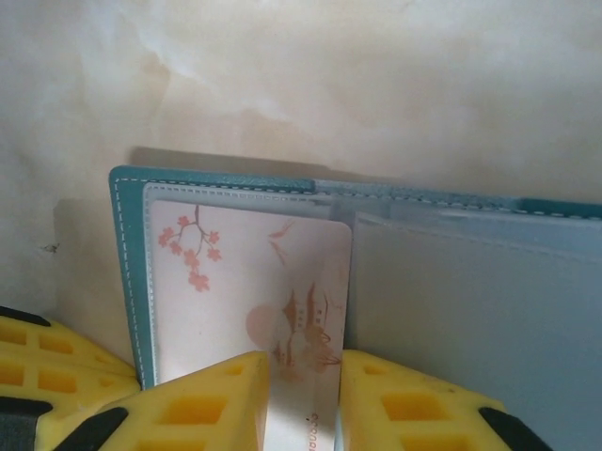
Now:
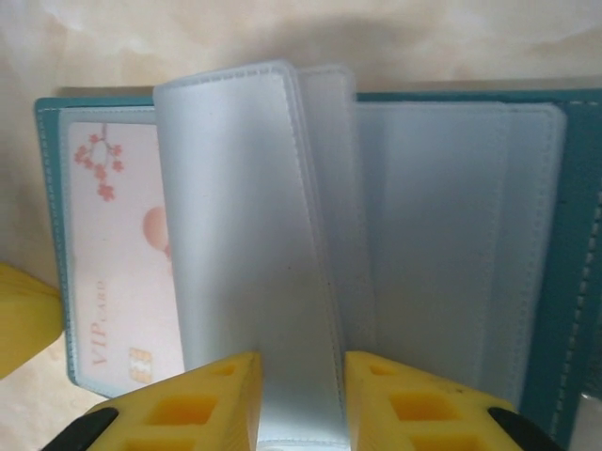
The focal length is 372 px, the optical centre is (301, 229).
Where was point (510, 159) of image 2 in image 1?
out of view
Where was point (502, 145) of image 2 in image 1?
out of view
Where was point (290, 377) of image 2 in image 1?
out of view
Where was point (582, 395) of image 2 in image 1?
out of view
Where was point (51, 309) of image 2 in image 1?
[127, 386]
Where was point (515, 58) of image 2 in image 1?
out of view
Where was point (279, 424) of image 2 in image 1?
out of view
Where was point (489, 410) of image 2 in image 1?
on the gripper
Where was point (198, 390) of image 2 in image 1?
on the gripper
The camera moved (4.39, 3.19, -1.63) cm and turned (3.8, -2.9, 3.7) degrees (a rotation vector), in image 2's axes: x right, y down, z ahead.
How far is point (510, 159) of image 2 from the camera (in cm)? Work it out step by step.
In image 1: out of view, so can't triangulate
Depth by eye ≈ 7.7 cm
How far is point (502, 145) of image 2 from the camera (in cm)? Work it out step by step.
In image 1: out of view, so can't triangulate
Depth by eye ≈ 7.7 cm
